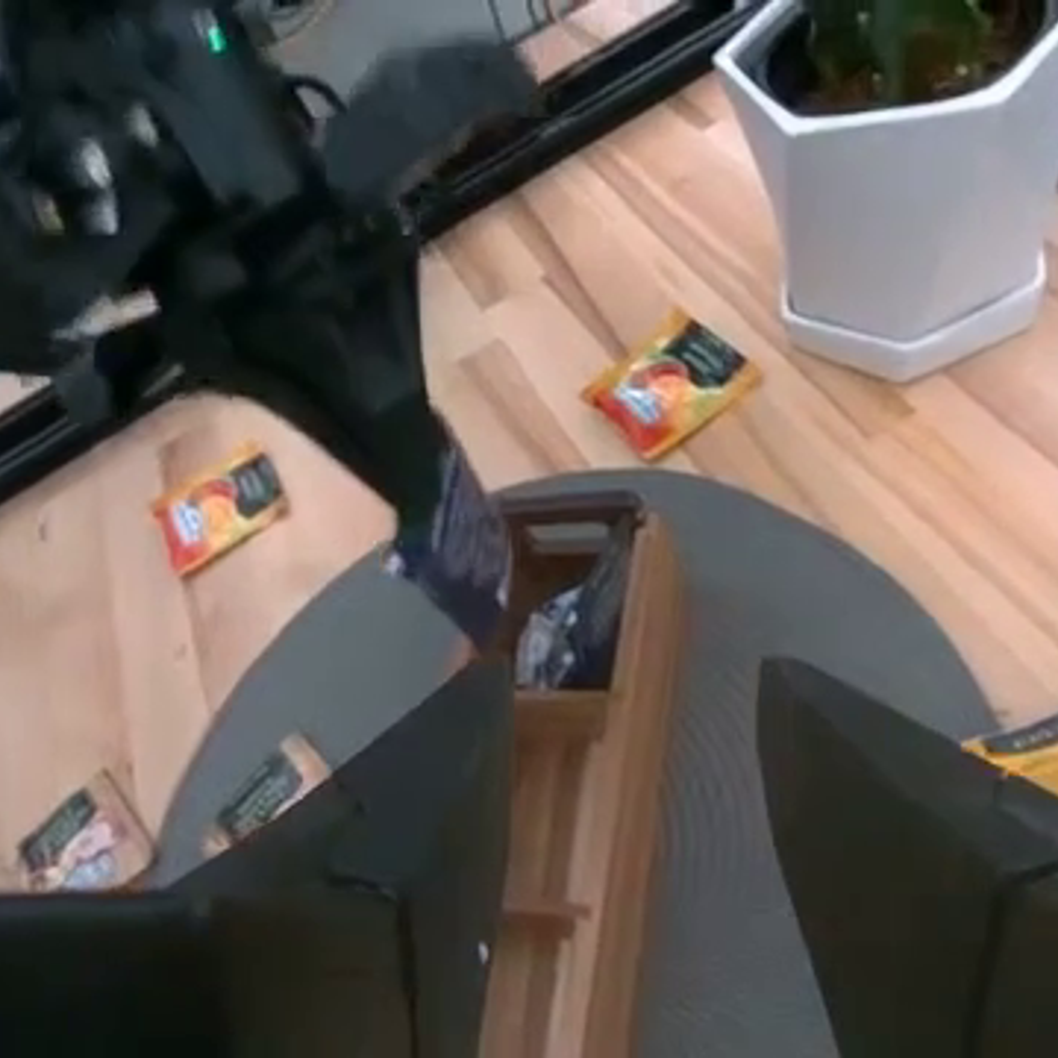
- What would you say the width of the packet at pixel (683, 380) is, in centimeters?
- 7.3cm
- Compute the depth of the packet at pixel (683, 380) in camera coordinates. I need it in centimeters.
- 49.4cm
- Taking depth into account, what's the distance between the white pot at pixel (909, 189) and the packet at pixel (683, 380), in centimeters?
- 15.6cm
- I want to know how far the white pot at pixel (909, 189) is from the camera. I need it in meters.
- 0.366m
